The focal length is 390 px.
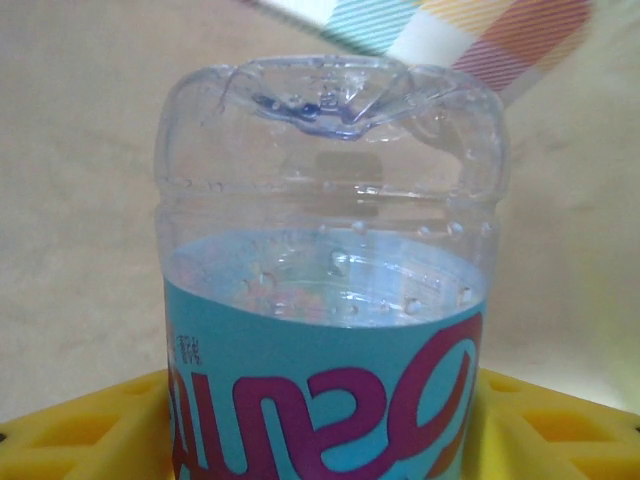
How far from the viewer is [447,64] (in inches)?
20.56

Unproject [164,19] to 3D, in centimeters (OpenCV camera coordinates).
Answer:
(-15.9, -23.6, 41.4)

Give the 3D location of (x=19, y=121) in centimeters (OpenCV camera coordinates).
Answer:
(-25.2, -10.2, 33.2)

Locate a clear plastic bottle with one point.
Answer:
(330,250)

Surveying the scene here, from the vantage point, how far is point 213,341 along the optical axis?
0.222 ft

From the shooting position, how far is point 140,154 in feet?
1.189

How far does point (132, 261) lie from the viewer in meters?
0.333

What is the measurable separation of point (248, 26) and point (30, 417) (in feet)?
1.567

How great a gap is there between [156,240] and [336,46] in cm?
33.5

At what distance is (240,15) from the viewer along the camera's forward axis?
45.4 centimetres

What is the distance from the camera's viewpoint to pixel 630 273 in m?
0.158

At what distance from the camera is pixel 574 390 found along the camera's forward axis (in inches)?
7.38

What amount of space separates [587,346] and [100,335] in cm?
32.3

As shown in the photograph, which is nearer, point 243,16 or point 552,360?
point 552,360

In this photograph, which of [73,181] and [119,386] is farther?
[73,181]

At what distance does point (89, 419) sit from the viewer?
7.0 cm

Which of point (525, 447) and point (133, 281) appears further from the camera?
point (133, 281)

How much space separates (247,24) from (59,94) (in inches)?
8.64
